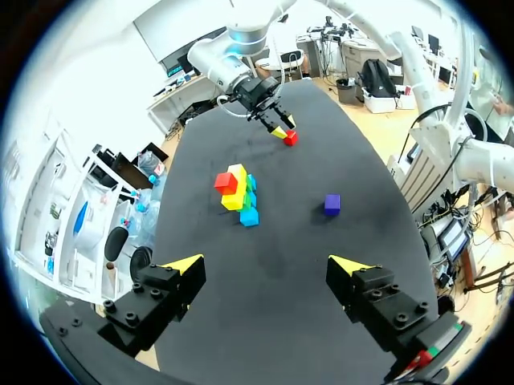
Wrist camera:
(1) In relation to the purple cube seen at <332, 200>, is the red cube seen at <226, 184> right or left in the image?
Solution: left
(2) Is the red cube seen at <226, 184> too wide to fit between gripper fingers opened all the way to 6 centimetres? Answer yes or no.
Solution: no
